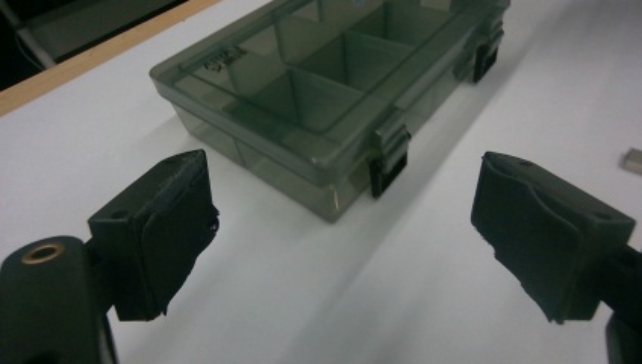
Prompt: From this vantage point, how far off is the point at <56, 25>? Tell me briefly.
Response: Depth: 126.1cm.

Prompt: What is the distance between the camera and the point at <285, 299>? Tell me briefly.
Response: Roughly 14.0cm.

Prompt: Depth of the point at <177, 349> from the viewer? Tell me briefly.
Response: 13.1cm from the camera.

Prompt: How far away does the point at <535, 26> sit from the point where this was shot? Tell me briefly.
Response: Roughly 26.5cm from the viewpoint.

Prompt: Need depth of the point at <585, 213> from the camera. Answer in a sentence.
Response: I'd estimate 6.5cm.

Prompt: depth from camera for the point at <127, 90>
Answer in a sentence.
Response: It's 27.1cm away.

